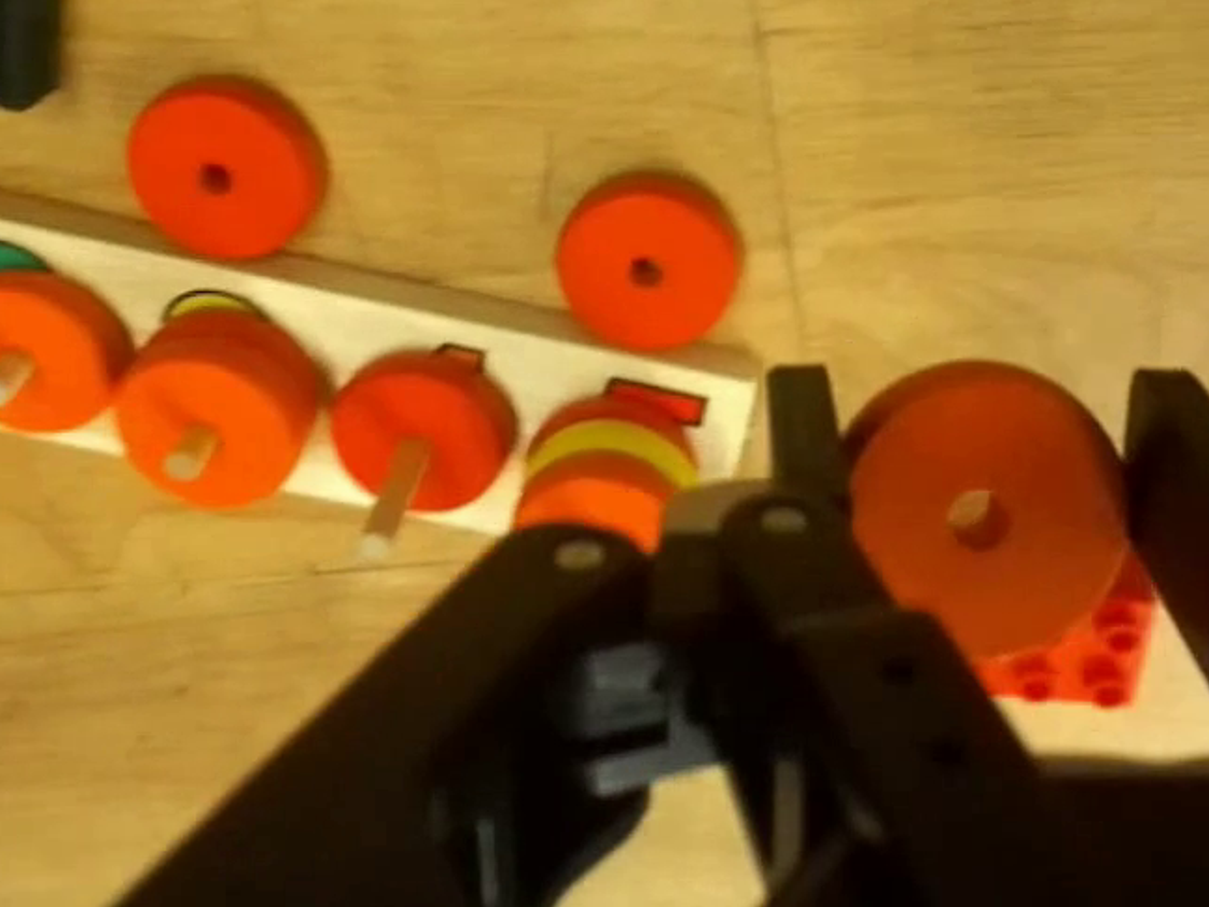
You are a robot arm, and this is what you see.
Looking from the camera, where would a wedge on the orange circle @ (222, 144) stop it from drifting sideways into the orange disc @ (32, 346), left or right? left
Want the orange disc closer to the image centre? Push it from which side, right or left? left
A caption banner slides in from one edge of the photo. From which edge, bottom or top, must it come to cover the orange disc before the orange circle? bottom
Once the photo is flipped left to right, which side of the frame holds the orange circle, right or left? right
